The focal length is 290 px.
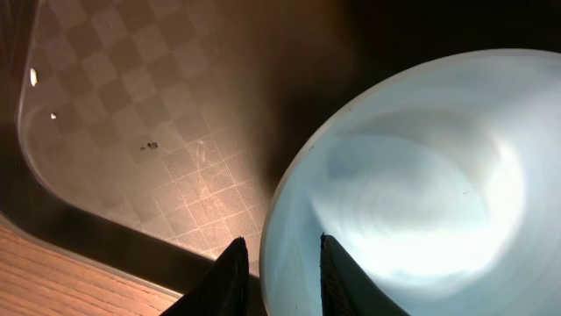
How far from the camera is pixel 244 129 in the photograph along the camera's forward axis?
0.397 ft

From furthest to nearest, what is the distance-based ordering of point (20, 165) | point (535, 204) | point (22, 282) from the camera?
1. point (22, 282)
2. point (20, 165)
3. point (535, 204)

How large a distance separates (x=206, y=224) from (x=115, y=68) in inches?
3.06

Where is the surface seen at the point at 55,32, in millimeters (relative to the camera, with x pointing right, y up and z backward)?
(-91, 50, -115)

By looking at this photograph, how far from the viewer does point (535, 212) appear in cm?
10.2

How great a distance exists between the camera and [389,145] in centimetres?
10.3

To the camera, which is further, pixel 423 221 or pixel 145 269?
pixel 145 269

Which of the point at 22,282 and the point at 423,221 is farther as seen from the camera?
the point at 22,282

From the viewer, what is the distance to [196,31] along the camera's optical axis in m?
0.113

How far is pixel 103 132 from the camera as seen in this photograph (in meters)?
0.124

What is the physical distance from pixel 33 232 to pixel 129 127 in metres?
0.061

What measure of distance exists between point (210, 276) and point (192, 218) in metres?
0.065

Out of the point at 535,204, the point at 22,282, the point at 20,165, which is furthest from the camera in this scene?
the point at 22,282

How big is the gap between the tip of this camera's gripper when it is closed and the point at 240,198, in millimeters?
40

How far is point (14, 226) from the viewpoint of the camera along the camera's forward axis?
0.394ft

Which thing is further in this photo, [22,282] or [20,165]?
[22,282]

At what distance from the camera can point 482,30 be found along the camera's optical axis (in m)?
0.109

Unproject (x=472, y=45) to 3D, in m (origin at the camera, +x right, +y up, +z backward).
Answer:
(0.076, 0.044, -0.110)

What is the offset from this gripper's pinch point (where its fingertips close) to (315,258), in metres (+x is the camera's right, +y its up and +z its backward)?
(0.014, -0.003, -0.011)

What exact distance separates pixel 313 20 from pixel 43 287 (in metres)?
0.187

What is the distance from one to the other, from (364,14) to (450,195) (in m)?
0.077

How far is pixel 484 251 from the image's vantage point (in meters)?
0.110

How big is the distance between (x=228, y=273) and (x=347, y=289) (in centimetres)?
3.1

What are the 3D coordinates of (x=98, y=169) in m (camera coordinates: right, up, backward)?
(-0.081, -0.006, -0.128)

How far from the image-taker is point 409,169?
10.6 cm

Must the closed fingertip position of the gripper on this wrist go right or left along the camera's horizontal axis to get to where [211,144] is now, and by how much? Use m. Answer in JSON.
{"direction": "left", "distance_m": 0.028}

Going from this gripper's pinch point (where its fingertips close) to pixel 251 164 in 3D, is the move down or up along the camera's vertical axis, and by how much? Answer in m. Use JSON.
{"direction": "up", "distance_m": 0.031}
